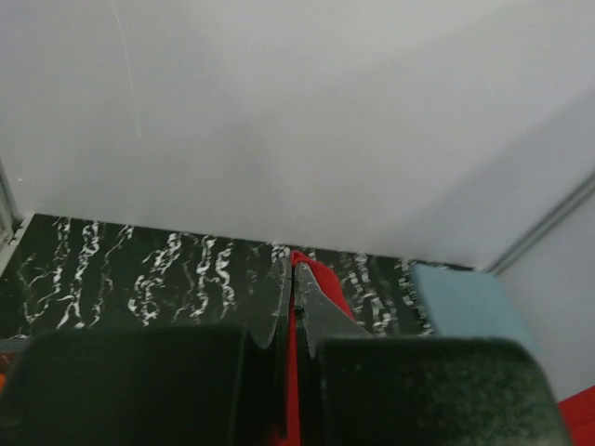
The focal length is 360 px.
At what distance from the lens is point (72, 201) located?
0.704 metres

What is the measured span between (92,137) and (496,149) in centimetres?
75.9

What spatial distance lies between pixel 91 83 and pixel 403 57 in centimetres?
47.9

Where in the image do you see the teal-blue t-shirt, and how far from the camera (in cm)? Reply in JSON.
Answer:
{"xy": [465, 302], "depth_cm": 88.3}

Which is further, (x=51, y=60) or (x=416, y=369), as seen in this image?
(x=51, y=60)

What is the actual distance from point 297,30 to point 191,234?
0.476 m

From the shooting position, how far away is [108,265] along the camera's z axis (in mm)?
686

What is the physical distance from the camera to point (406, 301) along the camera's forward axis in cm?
86.7

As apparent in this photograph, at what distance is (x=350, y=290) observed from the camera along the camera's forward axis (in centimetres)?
83.3

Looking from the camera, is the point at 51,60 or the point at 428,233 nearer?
the point at 51,60

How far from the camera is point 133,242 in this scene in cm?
73.8

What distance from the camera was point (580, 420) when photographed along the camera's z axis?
0.030 m

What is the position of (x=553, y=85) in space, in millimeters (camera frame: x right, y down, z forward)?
(451, -250, 634)

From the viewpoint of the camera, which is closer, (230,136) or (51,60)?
(51,60)

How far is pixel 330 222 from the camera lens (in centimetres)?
83.6

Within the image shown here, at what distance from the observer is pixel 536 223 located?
928 millimetres

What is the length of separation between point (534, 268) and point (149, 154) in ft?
3.164

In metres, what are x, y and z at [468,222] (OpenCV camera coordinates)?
(0.419, -0.010, 0.893)
